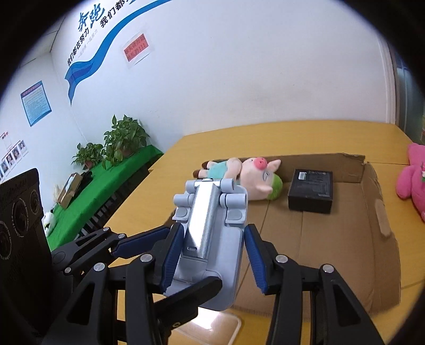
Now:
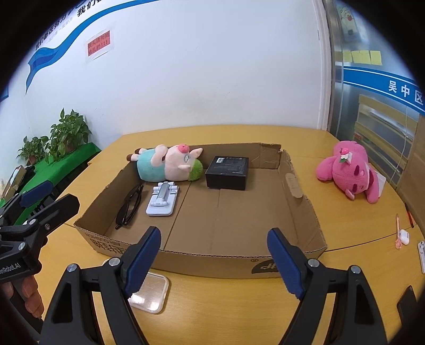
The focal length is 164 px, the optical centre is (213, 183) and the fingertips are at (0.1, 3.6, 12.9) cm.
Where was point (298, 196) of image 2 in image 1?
[387, 233]
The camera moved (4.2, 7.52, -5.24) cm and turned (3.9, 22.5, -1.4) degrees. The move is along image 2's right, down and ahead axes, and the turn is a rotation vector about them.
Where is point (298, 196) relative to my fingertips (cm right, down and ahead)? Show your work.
Same point in image 1: (387, 233)
Lens distortion: too large to triangulate
Depth ≈ 28.2 cm
Right of the camera ≈ 16.3 cm
Down from the camera ≈ 2.3 cm
From the fingertips = (right, down, depth) - fingertips = (16.3, 2.3, 28.2) - (0.1, 3.6, 12.9) = (16.2, -1.3, 15.3) cm
Would the fingertips close on that exact spot? no
